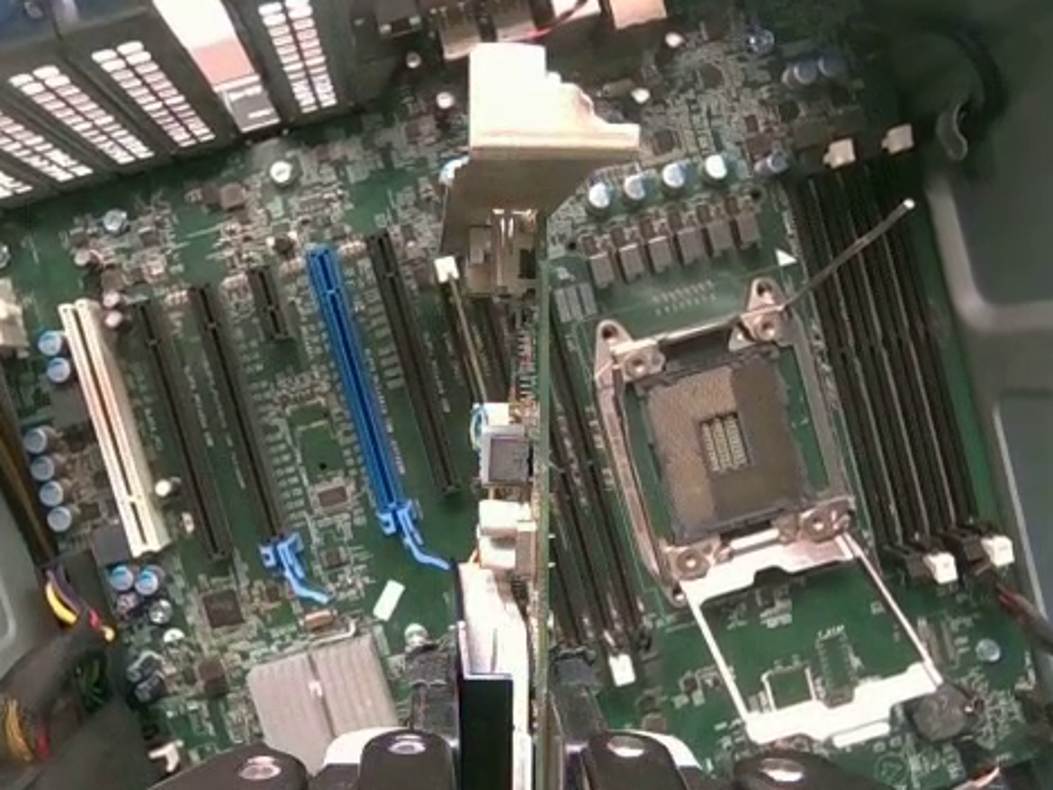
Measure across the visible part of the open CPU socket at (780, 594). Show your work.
True size ≈ 13.9 cm
Endpoints: (679, 328), (838, 745)
Size in pixels = sqrt((838 - 679)^2 + (745 - 328)^2) = 446 px
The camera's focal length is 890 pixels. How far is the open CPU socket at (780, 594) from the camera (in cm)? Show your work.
Distance from the camera = focal length * true size / size in pixels = 890 * 13.9 / 446 = 27.7 cm
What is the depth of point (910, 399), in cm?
30.8
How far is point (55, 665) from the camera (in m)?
0.245
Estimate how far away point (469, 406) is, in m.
0.303
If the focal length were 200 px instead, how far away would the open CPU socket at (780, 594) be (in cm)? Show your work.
Distance from the camera = focal length * true size / size in pixels = 200 * 13.9 / 446 = 6.2 cm
